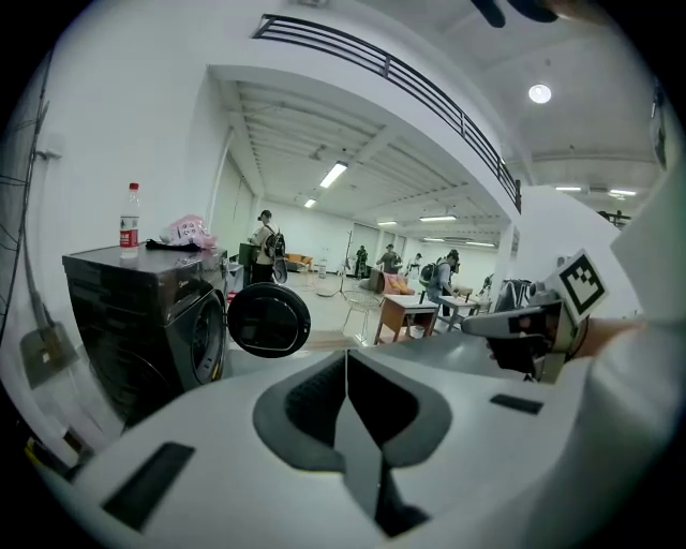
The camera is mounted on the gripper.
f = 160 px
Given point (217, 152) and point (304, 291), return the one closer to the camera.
Point (217, 152).
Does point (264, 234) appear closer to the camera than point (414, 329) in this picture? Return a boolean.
False
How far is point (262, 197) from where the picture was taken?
5.11 m.
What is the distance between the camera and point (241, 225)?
3.91 m.
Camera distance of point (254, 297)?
0.81 m.
